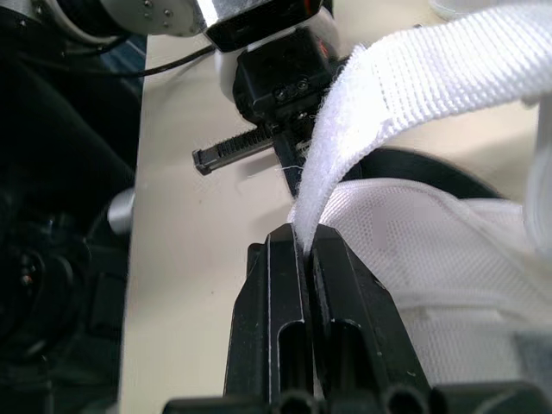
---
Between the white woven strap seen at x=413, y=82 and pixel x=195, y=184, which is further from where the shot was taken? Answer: pixel x=195, y=184
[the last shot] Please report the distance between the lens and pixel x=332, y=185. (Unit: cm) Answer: 7.1 cm
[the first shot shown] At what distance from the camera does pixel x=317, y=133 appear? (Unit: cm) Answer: 8.2 cm
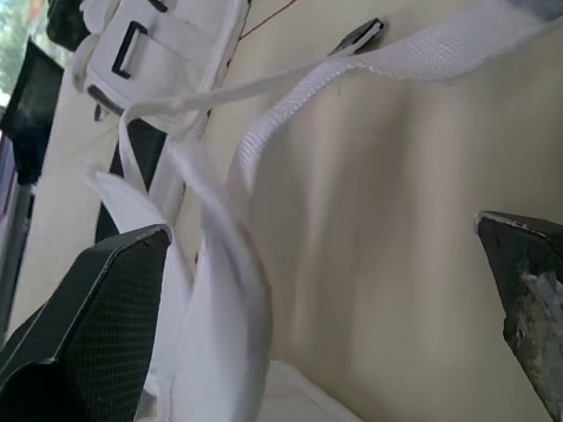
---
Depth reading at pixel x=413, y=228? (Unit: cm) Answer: 15.7 cm
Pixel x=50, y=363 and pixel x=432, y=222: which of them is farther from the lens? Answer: pixel x=432, y=222
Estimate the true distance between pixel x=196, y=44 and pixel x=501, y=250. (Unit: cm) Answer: 26.1 cm
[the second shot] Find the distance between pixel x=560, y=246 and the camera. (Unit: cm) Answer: 7.2 cm
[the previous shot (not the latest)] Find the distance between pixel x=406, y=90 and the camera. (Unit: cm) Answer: 6.7 cm
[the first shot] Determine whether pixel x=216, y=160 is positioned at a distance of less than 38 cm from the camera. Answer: yes
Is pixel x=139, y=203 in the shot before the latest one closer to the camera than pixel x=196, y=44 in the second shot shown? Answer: yes
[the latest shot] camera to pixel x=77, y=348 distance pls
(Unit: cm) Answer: 6.3 cm
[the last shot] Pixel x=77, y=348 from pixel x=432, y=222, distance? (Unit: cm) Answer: 11.8 cm
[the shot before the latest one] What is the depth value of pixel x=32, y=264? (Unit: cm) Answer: 27.1 cm
